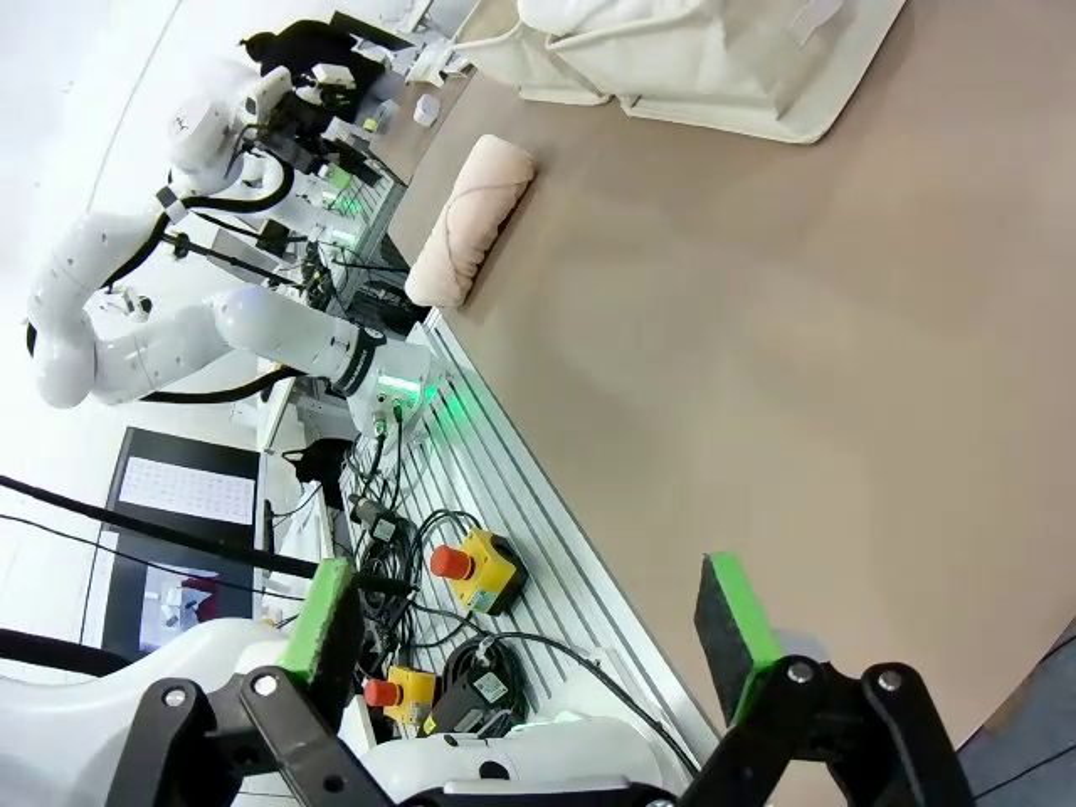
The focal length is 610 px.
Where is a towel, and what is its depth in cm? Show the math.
Location: (471, 219)
Endpoints: (422, 306), (513, 145)
Apparent size = sqrt((513 - 422)^2 + (306 - 145)^2) = 185 px
Real size ≈ 21.9 cm
Distance from the camera = focal length * real size / apparent size = 610 * 21.9 / 185 = 72.2 cm
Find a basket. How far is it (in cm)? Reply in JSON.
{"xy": [706, 59], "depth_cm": 34.3}
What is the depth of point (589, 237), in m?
0.563
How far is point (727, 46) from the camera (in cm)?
31.7
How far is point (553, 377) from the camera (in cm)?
53.6
